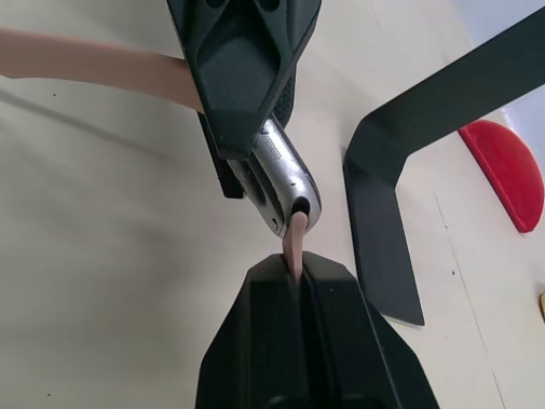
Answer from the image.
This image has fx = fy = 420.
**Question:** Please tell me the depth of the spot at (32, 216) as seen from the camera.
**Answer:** Maybe 119 millimeters.

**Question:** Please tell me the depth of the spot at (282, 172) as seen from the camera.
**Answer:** Maybe 82 millimeters.

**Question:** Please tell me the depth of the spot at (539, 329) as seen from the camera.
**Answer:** Maybe 395 millimeters.

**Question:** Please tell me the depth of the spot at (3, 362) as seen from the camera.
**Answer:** Maybe 99 millimeters.

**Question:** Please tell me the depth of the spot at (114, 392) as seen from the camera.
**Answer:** Maybe 113 millimeters.

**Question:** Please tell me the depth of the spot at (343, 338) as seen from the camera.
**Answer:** Maybe 65 millimeters.

